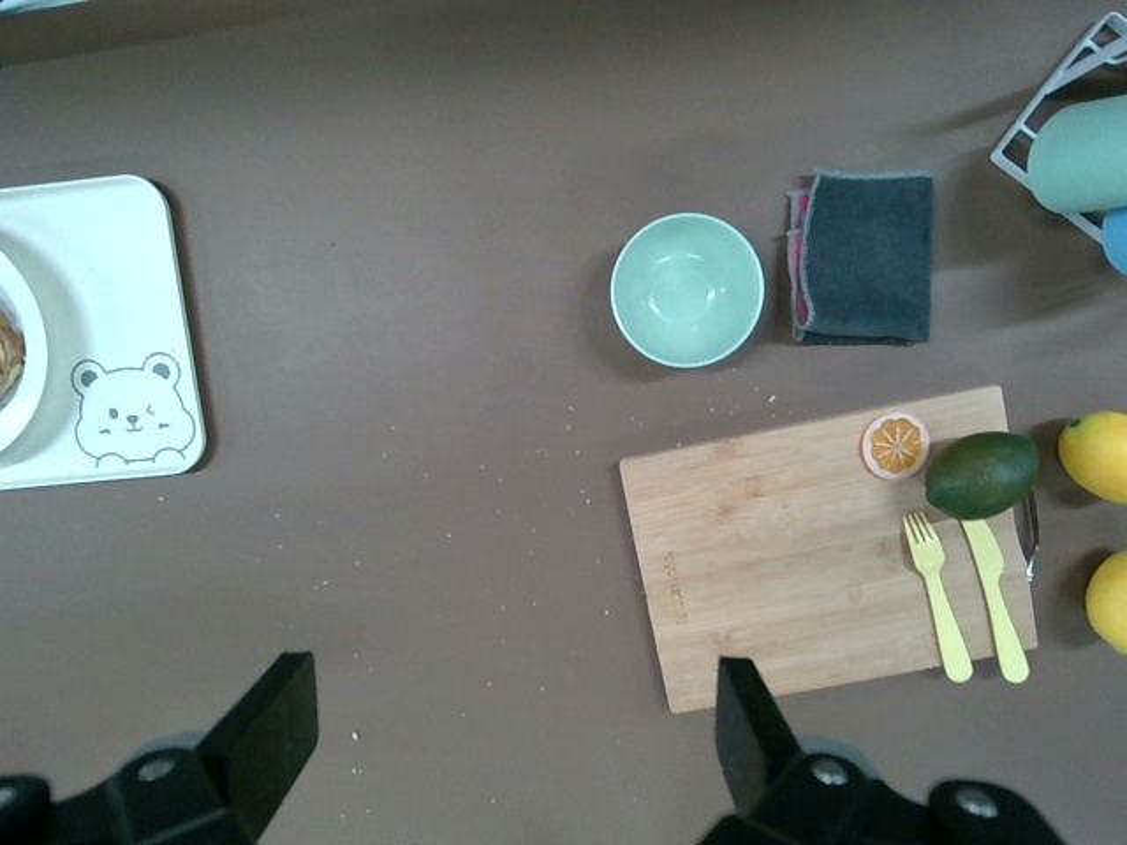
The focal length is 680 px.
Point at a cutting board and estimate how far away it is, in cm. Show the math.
Location: (777, 564)
Opposite edges: (809, 423), (858, 679)
Size in pixels = √((858 − 809)² + (679 − 423)²) = 261 px
Actual size ≈ 23.5 cm
Depth = focal length × actual size / size in pixels = 680 × 23.5 / 261 = 61.2 cm
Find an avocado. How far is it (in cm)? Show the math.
Location: (979, 474)
Opposite edges: (981, 433), (981, 518)
Size in pixels = 518 − 433 = 85 px
Actual size ≈ 6.6 cm
Depth = focal length × actual size / size in pixels = 680 × 6.6 / 85 = 52.8 cm
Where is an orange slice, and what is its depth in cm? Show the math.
Location: (893, 440)
Opposite edges: (861, 446), (928, 446)
Size in pixels = 928 − 861 = 67 px
Actual size ≈ 5.6 cm
Depth = focal length × actual size / size in pixels = 680 × 5.6 / 67 = 56.8 cm
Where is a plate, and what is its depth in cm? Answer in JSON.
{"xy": [18, 300], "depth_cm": 60.3}
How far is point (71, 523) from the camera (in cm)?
64.1
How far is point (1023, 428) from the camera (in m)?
0.584
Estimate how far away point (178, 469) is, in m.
0.626
